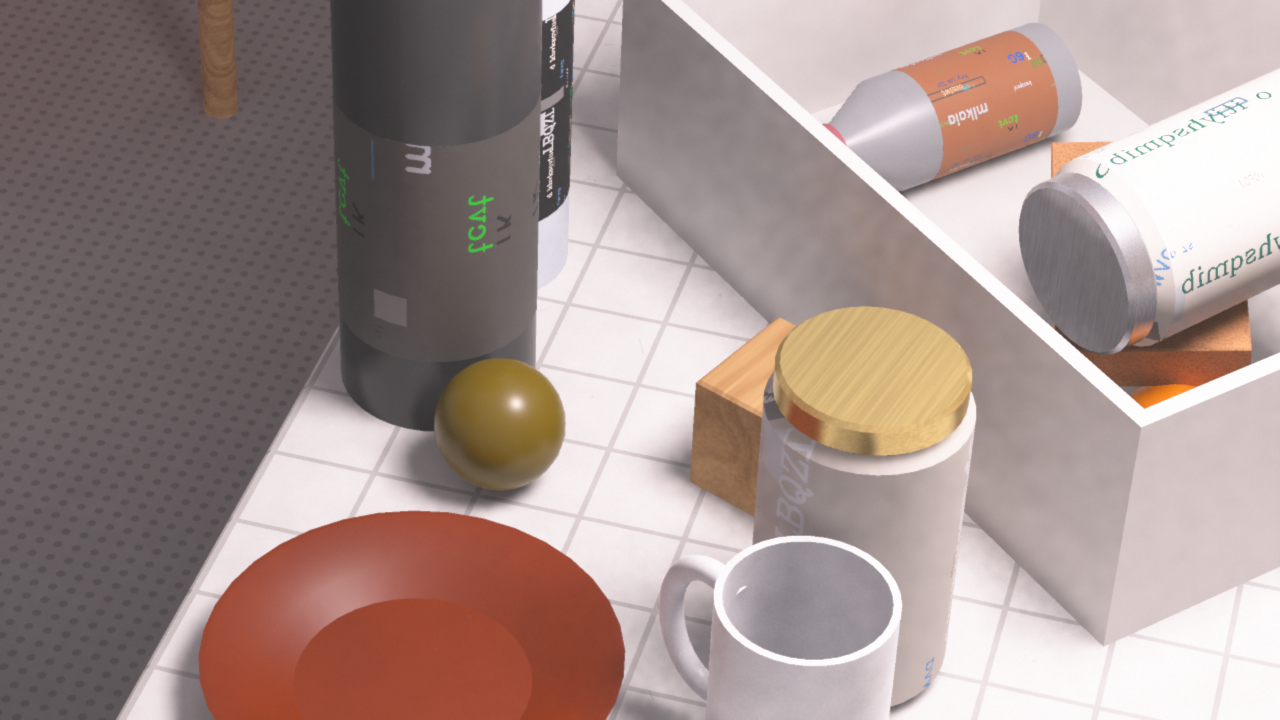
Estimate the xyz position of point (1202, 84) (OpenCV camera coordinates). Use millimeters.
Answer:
(274, -134, 1612)

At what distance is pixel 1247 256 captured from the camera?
1.365m

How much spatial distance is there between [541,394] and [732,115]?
175 mm

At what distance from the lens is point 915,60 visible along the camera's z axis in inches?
66.08

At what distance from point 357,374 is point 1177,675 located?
1.251 feet

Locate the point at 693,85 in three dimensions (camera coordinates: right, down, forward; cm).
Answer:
(2.5, -12.6, 152.1)

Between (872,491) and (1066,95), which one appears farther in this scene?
(1066,95)

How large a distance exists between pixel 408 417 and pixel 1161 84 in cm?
43.4

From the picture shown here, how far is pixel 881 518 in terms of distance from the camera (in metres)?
1.265

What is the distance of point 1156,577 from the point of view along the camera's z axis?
53.77 inches

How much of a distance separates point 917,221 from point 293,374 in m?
1.123

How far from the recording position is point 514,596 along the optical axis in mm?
1371

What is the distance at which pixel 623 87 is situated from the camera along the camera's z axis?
1581 mm

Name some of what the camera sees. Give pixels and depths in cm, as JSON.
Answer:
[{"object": "ball", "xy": [500, 424], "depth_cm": 139.8}, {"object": "mug", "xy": [790, 619], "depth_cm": 129.1}]

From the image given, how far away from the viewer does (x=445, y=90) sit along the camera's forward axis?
1.349 meters

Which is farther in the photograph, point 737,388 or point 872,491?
point 737,388

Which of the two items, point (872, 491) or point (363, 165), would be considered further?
point (363, 165)

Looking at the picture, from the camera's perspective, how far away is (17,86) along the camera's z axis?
107.32 inches
